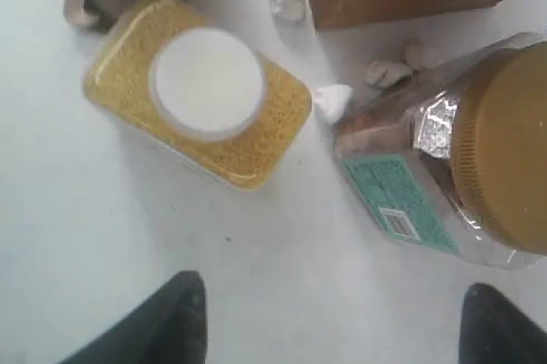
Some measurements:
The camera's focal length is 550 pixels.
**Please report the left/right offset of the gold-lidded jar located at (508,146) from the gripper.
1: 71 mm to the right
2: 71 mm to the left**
1

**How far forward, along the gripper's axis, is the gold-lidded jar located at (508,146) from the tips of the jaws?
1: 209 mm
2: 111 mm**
2

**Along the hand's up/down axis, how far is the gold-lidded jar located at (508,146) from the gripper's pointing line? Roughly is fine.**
3 mm up

